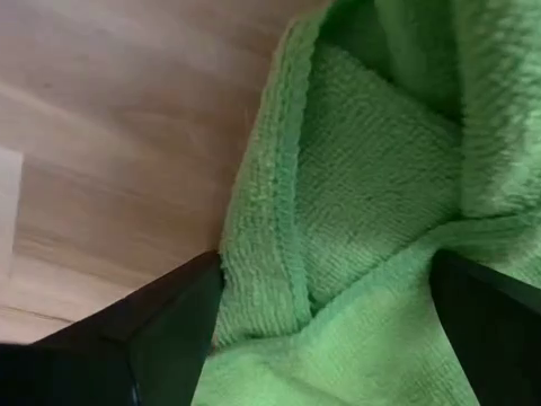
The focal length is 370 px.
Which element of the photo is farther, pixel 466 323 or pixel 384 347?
pixel 384 347

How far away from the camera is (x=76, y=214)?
0.10 m

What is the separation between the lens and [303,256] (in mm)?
99

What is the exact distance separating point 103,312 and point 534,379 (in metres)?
0.08

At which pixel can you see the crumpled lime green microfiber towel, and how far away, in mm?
(379, 203), 94 mm

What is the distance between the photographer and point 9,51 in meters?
0.09

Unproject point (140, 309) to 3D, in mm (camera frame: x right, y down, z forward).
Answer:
(-25, 20, 71)

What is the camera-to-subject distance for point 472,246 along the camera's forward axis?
0.311 feet

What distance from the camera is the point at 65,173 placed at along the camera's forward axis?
100 millimetres

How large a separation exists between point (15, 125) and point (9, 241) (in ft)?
0.11

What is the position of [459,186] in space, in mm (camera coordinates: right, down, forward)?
(49, -4, 91)

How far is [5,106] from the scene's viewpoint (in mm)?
93

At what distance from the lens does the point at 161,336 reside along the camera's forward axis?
2.78 inches

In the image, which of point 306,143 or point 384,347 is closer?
point 306,143

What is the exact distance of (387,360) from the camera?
113 mm

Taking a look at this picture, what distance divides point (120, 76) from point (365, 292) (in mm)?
85

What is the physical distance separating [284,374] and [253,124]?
7.7 centimetres
